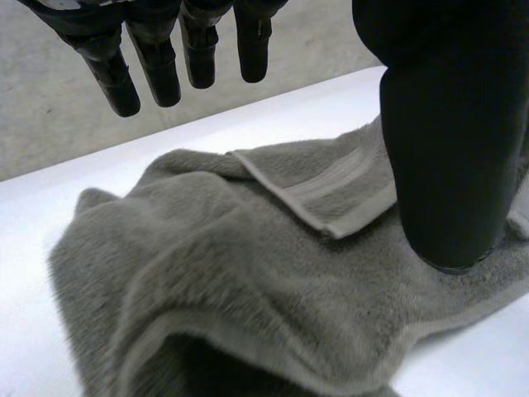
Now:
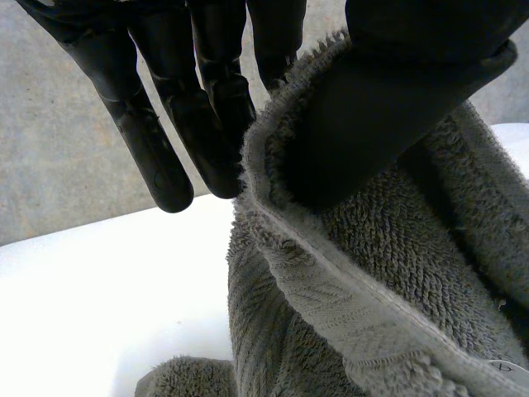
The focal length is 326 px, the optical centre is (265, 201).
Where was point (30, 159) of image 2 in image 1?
out of view
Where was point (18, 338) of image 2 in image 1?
out of view
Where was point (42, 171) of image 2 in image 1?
out of view
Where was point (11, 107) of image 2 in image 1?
out of view
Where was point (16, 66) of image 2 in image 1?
out of view
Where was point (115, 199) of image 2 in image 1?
[0, 163]
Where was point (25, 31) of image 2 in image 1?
out of view
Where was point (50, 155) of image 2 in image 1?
out of view
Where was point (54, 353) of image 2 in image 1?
out of view
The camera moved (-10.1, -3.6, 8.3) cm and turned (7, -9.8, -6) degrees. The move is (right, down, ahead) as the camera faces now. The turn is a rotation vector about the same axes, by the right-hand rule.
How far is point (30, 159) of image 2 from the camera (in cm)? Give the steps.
Match in image 1: out of view, so can't triangulate
Depth by eye ≈ 54.5 cm
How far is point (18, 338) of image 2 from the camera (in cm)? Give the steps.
Match in image 1: out of view, so can't triangulate
Depth by eye ≈ 32.8 cm
